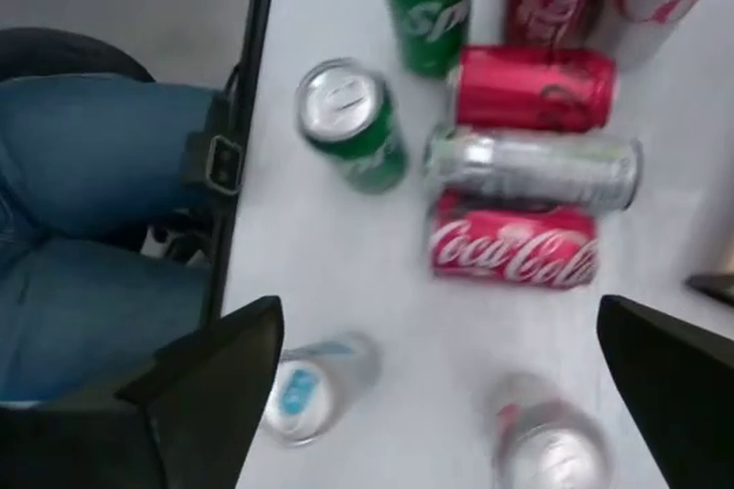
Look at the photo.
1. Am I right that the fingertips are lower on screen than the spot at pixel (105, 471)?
no
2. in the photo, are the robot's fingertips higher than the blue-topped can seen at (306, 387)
yes
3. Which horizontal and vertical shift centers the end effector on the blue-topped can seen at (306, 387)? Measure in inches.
left: 2.6 in and down: 4.0 in
